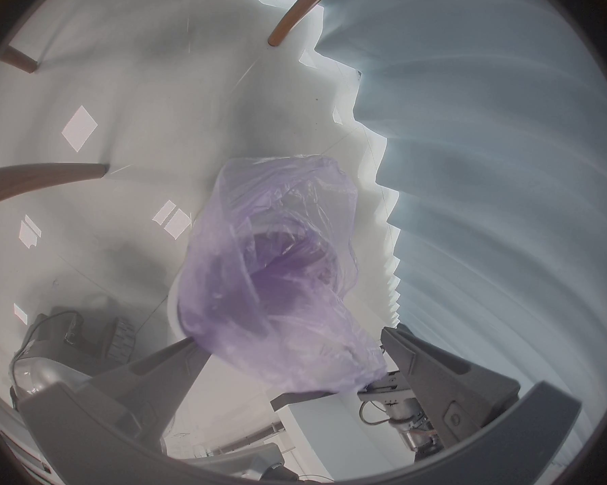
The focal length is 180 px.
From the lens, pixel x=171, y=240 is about 12.7 in away.
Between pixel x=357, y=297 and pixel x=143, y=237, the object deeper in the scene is pixel x=357, y=297.
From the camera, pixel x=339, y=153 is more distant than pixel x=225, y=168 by 5.0 in.
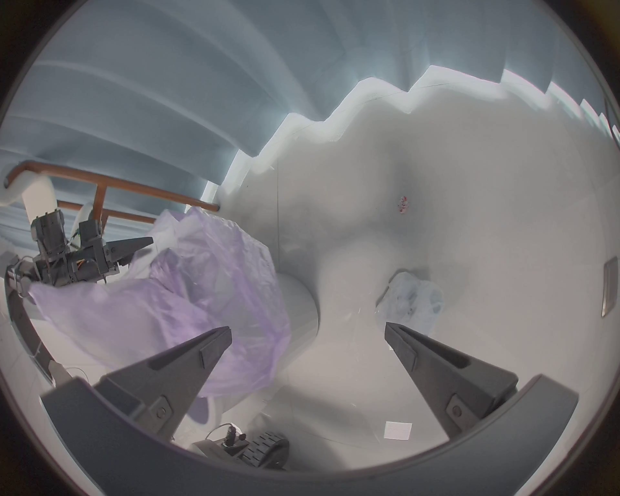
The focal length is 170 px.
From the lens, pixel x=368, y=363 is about 10.0 in away.
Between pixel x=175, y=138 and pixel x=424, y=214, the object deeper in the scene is pixel x=175, y=138.
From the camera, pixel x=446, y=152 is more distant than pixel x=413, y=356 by 6.0 in.
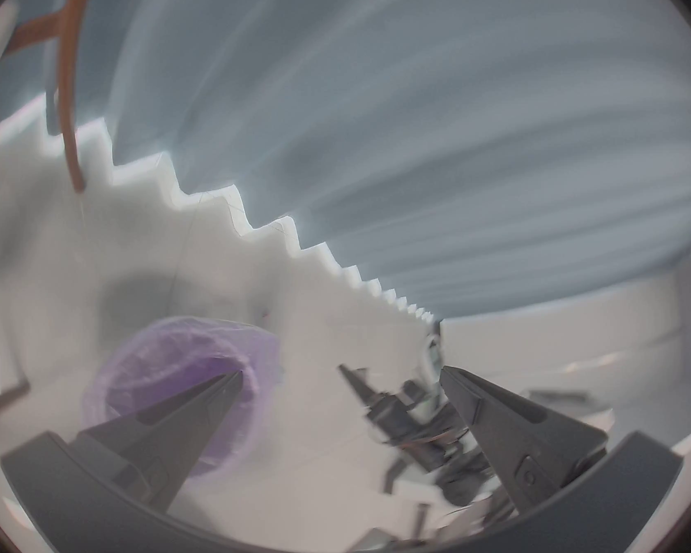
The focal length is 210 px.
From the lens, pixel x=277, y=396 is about 23.9 in away.
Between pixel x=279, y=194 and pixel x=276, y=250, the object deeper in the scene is pixel x=276, y=250.
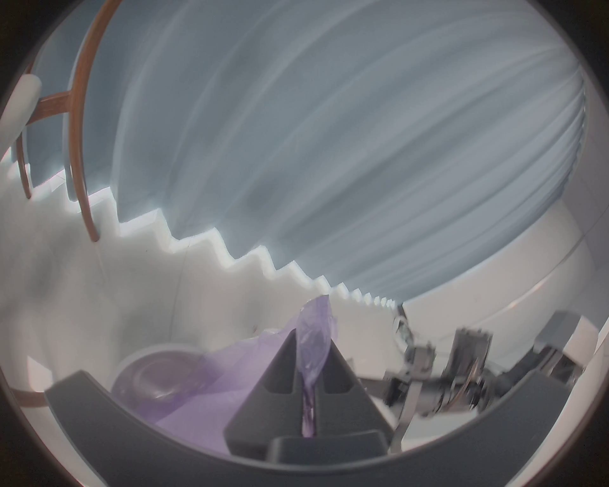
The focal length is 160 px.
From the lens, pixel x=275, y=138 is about 12.7 in away.
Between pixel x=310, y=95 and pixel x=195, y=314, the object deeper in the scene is pixel x=195, y=314.
